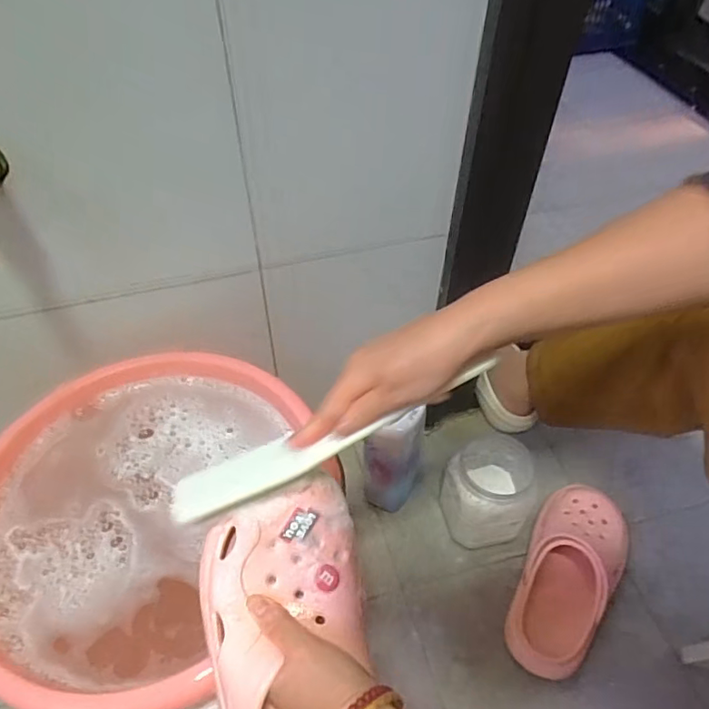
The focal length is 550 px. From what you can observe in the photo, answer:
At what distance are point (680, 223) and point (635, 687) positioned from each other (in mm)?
602

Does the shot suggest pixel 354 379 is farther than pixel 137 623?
No

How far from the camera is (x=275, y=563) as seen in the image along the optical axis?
39.4 cm

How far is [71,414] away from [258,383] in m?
0.202

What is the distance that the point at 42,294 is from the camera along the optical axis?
0.541m

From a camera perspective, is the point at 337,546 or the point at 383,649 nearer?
the point at 337,546

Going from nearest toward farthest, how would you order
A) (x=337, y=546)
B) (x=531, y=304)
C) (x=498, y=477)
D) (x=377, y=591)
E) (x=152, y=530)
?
(x=531, y=304), (x=337, y=546), (x=152, y=530), (x=377, y=591), (x=498, y=477)

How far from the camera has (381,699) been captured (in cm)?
33.5

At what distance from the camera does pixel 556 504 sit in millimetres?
790

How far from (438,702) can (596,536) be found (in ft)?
0.986

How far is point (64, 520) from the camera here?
50.5cm

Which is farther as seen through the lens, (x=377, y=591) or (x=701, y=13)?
(x=701, y=13)

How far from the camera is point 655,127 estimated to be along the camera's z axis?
166.1 centimetres

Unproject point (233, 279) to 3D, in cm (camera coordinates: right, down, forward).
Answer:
(-13.2, -8.0, 59.8)

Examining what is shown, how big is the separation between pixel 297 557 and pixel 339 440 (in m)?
0.094

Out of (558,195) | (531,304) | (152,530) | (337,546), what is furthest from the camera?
(558,195)

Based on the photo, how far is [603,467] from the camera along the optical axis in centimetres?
89.1

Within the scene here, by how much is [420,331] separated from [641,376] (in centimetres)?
44.8

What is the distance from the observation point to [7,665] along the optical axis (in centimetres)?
39.8

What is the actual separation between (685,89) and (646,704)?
1722mm

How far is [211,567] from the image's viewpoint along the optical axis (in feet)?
1.278

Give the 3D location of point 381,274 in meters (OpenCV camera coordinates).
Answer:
(0.031, -0.093, 0.663)

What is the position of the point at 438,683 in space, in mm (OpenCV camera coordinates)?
(104, 412, 674)
